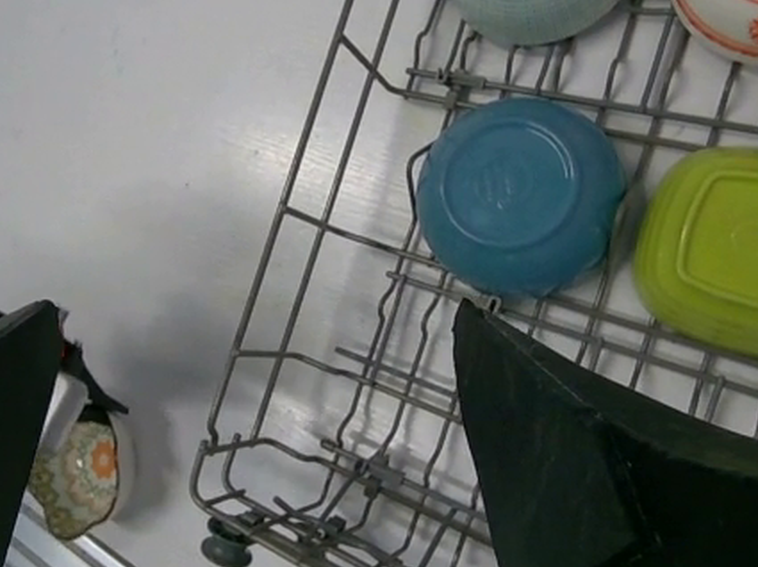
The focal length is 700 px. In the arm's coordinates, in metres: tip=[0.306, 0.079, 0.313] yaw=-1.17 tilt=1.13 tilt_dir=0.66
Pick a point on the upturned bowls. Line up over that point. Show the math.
Upturned bowls: at (519, 197)
Going straight down, the gripper lands at: (521, 347)
Gap right in the picture: about 0.014 m
Gap up in the picture: about 0.076 m
Picture right, in the arm's axes = (cos(yaw), sin(yaw)) = (cos(-1.17), sin(-1.17)) = (0.390, -0.921)
Picture up, in the arm's axes = (-sin(yaw), cos(yaw)) = (0.921, 0.390)
Move = gap right * picture right + gap up * picture up = 0.014 * (0.390, -0.921) + 0.076 * (0.921, 0.390) = (0.075, 0.017) m
New position = tip + move = (0.306, 0.079) + (0.075, 0.017) = (0.381, 0.096) m
Length of the move = sqrt(0.075^2 + 0.017^2) = 0.077 m
Lined up before moving (within 0.02 m)? 0.077 >= 0.02, so no
